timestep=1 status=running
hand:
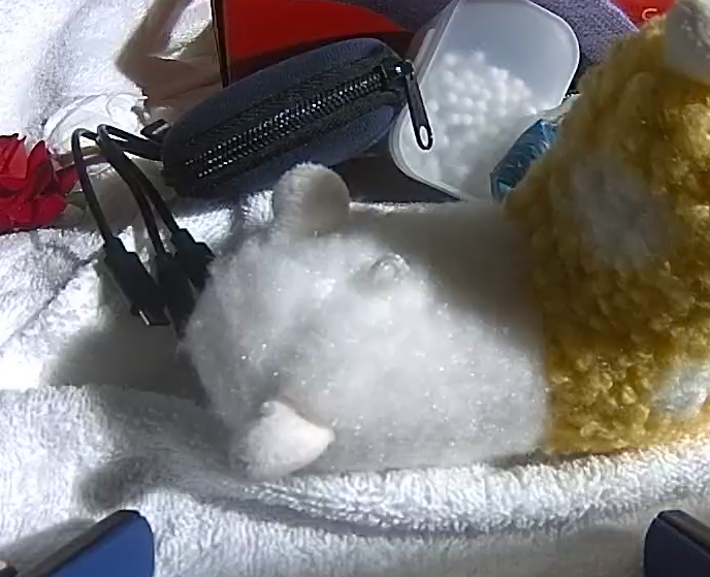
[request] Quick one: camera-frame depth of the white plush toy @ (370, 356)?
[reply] 12.8 cm
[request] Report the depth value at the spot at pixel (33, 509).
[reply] 15.3 cm
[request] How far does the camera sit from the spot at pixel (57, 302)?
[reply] 18.1 cm
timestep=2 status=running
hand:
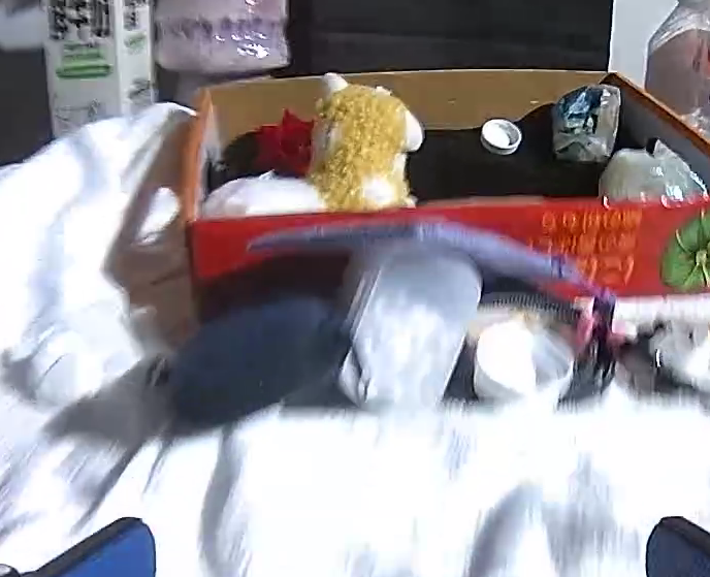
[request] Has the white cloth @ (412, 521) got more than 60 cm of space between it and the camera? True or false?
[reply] false
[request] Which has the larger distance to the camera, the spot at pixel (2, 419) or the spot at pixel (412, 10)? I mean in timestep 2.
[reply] the spot at pixel (412, 10)
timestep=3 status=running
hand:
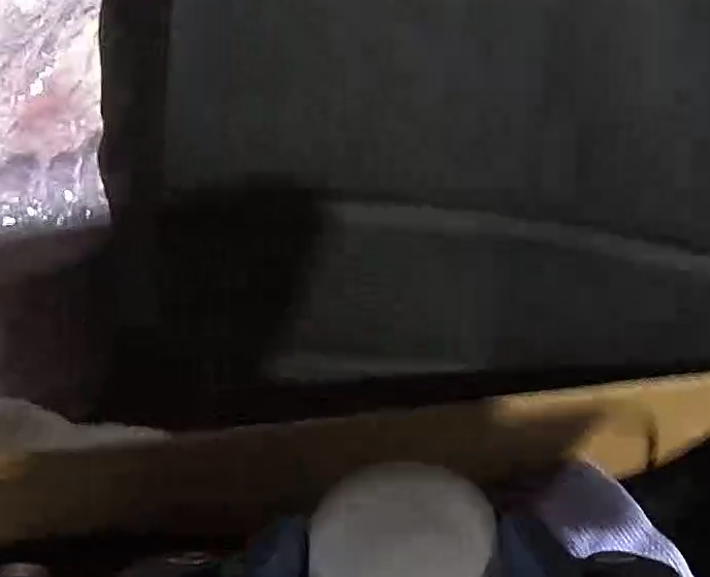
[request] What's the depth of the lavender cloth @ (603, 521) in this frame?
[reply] 21.4 cm
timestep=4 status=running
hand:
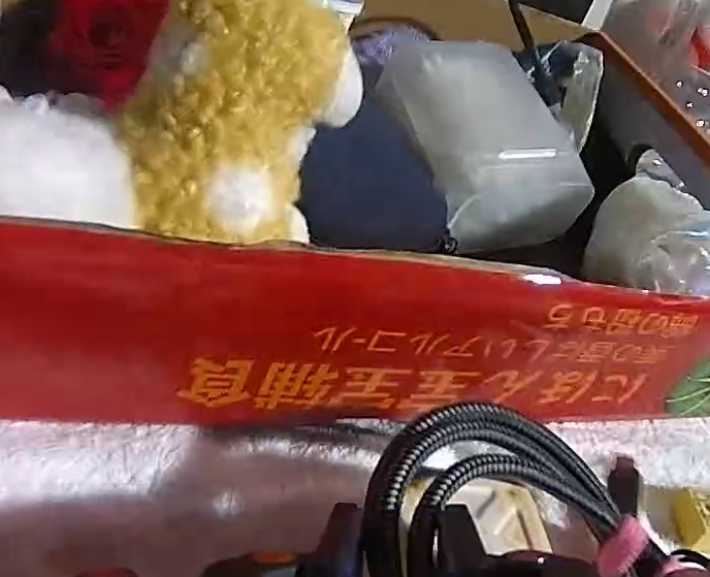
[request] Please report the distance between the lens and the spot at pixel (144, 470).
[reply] 19.3 cm
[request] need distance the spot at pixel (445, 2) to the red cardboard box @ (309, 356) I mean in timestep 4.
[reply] 24.9 cm
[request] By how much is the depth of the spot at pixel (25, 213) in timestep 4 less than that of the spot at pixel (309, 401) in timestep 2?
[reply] 13.9 cm
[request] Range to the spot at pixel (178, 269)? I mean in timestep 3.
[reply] 25.4 cm
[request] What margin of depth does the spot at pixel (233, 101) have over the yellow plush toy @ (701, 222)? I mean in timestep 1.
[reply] 9.5 cm
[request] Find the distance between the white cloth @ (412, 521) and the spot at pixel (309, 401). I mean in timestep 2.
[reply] 6.5 cm
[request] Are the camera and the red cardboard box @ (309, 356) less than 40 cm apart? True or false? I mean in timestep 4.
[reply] true
